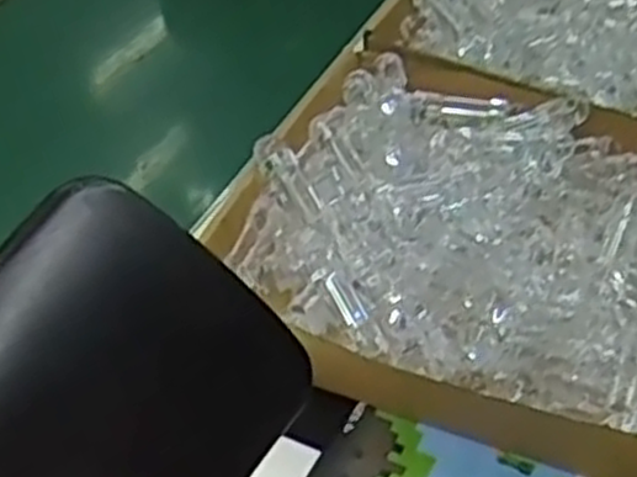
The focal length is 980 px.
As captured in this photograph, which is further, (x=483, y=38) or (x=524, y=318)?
(x=483, y=38)

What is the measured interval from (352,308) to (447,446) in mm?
95

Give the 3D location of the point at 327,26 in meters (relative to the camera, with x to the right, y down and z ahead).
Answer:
(0.013, -0.275, 1.293)

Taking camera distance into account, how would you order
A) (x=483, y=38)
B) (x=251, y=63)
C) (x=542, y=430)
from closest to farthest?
1. (x=542, y=430)
2. (x=483, y=38)
3. (x=251, y=63)

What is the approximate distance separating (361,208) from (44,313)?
42.3 centimetres

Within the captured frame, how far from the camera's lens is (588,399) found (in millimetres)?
505

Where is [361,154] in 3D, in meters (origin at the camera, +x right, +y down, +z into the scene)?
(0.029, -0.055, 0.651)

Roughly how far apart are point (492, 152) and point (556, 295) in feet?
0.447

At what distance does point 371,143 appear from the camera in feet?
2.162

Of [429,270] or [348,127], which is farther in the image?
[348,127]

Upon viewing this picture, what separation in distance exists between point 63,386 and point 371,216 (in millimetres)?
429

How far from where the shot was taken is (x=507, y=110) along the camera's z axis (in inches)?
27.71

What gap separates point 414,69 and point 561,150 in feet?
0.434

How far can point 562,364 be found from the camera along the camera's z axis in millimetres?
511

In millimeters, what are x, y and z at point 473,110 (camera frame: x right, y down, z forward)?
(113, -93, 707)

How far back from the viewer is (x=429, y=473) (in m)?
0.528

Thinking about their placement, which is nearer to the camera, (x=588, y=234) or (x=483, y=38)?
(x=588, y=234)

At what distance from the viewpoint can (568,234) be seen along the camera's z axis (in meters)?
0.608

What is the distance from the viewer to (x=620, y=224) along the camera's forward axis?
597 millimetres

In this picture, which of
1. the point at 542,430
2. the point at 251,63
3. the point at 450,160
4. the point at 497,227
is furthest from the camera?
the point at 251,63

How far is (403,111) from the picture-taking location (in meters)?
0.672

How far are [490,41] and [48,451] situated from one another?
64.1 centimetres

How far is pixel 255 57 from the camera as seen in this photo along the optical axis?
1274 mm
